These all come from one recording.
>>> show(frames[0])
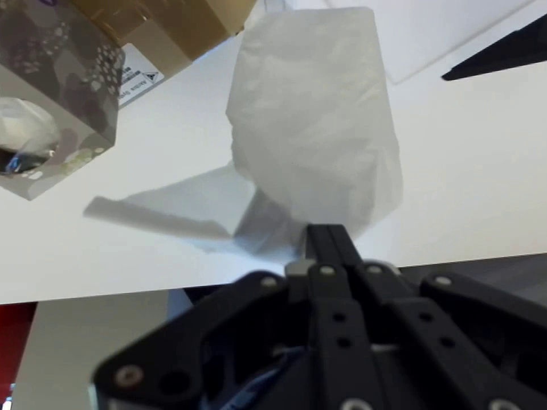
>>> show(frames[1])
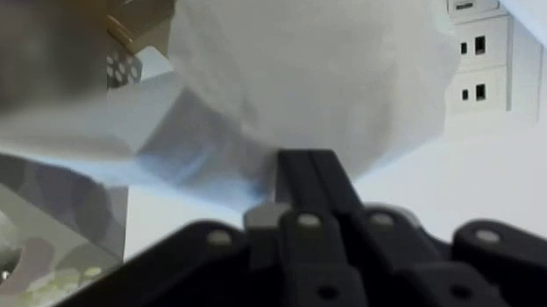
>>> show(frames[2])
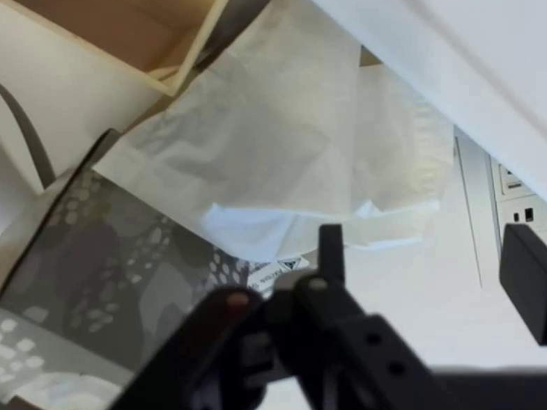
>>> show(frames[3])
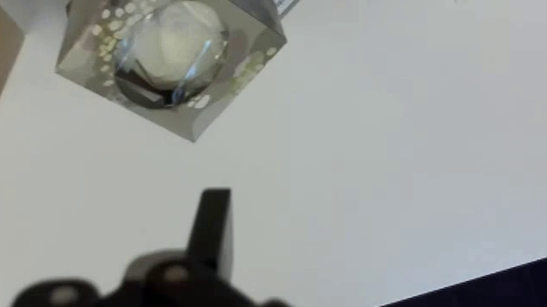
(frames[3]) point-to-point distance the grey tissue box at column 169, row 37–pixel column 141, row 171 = 0.33 m
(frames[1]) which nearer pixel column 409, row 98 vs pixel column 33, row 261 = Pixel column 409, row 98
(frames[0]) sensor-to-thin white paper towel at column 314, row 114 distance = 0.18 m
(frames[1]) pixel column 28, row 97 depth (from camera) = 0.24 m
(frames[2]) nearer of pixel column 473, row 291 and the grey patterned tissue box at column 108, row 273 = The grey patterned tissue box at column 108, row 273
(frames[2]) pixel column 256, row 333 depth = 0.12 m
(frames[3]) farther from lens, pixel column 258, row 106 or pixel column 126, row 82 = Pixel column 258, row 106
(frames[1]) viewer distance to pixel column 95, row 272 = 0.25 m
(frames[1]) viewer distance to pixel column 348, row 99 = 0.18 m
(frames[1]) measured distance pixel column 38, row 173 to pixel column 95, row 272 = 0.05 m
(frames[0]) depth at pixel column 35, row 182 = 0.34 m
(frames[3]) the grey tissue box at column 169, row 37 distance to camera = 0.42 m
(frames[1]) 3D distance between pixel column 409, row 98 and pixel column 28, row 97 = 0.15 m
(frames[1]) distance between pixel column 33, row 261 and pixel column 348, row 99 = 0.14 m
